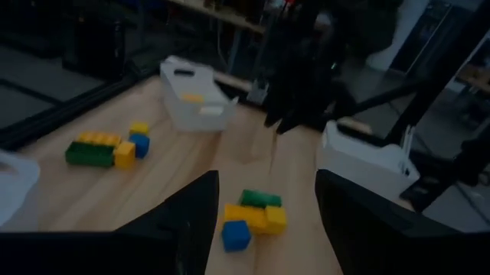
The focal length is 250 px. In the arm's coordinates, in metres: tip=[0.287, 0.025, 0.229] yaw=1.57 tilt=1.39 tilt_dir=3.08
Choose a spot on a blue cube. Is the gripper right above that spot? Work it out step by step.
Blue cube: at (235, 234)
Where the gripper would land: below the picture
Offset right in the picture ≈ 0.036 m
Offset up in the picture ≈ 0.135 m
Picture right, in the arm's axes = (cos(yaw), sin(yaw)) = (cos(1.57), sin(1.57)) = (0.001, 1.000)
Picture up, in the arm's axes = (-sin(yaw), cos(yaw)) = (-1.000, 0.001)
Move = offset right · picture right + offset up · picture up = 0.036 · (0.001, 1.000) + 0.135 · (-1.000, 0.001) = (-0.135, 0.036) m
Goal = tip + move = (0.287, 0.025) + (-0.135, 0.036) = (0.152, 0.061) m
Length of the move = √((-0.135)² + 0.036²) = 0.140 m
Lined up (within 0.02 m)? 0.140 ≥ 0.02, so no
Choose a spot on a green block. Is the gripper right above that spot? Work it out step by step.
Green block: at (256, 198)
Where the gripper would land: below the picture
Offset right in the picture ≈ 0.066 m
Offset up in the picture ≈ 0.205 m
Picture right, in the arm's axes = (cos(yaw), sin(yaw)) = (cos(1.57), sin(1.57)) = (0.001, 1.000)
Picture up, in the arm's axes = (-sin(yaw), cos(yaw)) = (-1.000, 0.001)
Move = offset right · picture right + offset up · picture up = 0.066 · (0.001, 1.000) + 0.205 · (-1.000, 0.001) = (-0.205, 0.066) m
Goal = tip + move = (0.287, 0.025) + (-0.205, 0.066) = (0.082, 0.091) m
Length of the move = √((-0.205)² + 0.066²) = 0.215 m
Lined up (within 0.02 m)? 0.215 ≥ 0.02, so no
